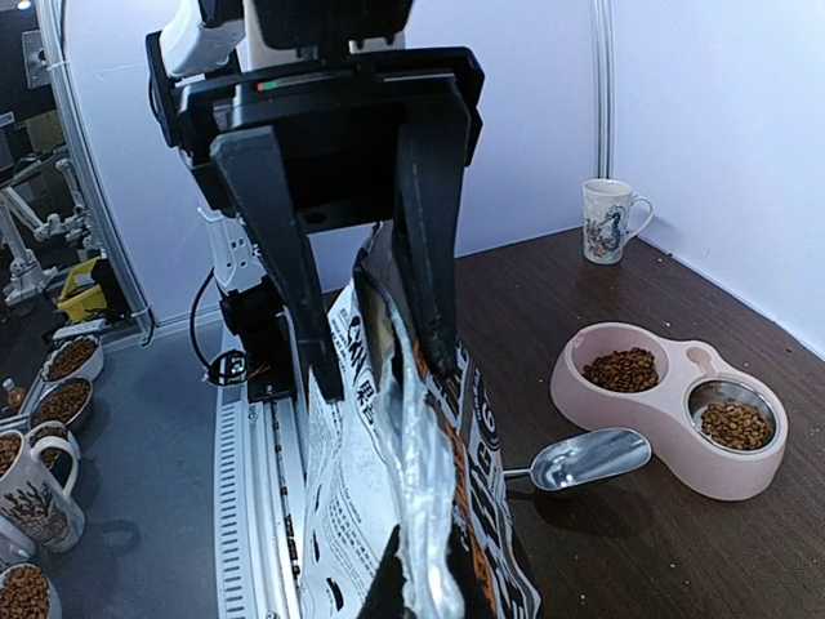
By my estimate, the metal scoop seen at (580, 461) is 379 mm from the camera.
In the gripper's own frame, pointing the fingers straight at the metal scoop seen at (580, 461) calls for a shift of 151 mm right and 199 mm down.
